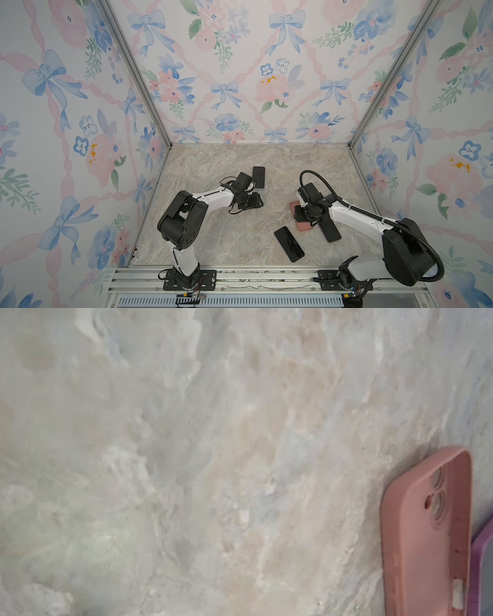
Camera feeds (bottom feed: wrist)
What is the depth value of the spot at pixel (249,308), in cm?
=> About 14cm.
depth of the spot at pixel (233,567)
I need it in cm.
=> About 14cm.
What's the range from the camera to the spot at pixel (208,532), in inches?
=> About 5in.
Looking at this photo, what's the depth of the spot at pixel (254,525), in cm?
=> About 15cm.
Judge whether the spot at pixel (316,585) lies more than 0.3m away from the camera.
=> Nope.
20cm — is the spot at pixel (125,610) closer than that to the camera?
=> Yep.
